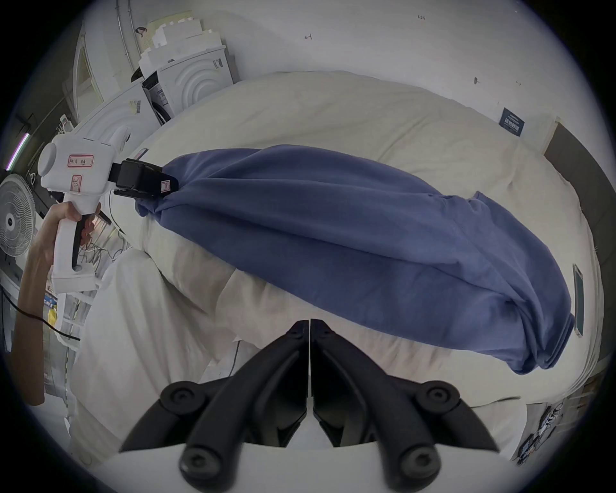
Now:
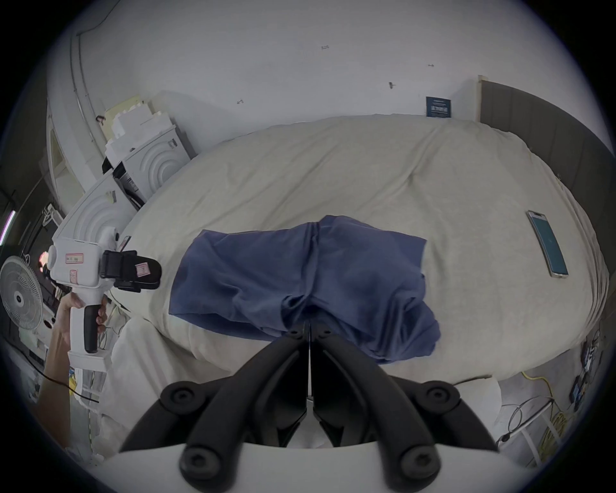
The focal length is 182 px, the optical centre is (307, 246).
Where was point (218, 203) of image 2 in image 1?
[283, 121]
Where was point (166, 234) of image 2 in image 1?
[199, 146]
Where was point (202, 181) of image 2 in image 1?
[255, 99]
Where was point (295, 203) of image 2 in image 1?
[404, 152]
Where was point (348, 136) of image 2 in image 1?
[438, 109]
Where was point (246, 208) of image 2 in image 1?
[332, 135]
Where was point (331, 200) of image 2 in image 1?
[446, 168]
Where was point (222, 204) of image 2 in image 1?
[291, 124]
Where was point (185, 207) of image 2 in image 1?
[231, 120]
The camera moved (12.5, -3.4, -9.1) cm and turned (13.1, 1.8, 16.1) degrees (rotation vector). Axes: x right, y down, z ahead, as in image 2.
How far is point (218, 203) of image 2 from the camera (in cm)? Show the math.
Same point in image 1: (283, 121)
Lens distortion: too large to triangulate
Depth by eye ≈ 44.2 cm
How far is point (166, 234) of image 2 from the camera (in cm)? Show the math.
Same point in image 1: (199, 146)
Lens distortion: too large to triangulate
Depth by eye ≈ 42.7 cm
